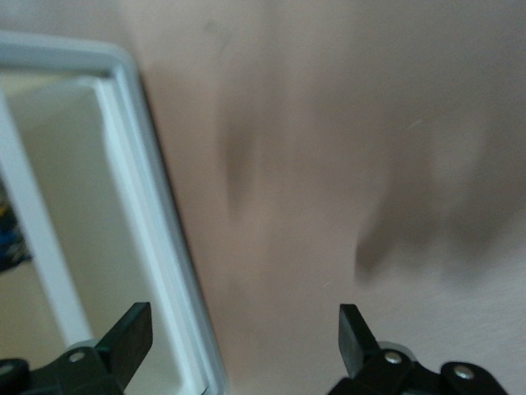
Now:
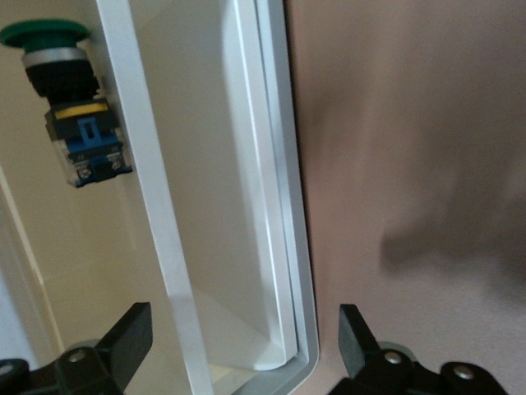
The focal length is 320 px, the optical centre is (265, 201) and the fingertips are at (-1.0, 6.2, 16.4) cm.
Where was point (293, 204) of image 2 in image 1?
[182, 268]
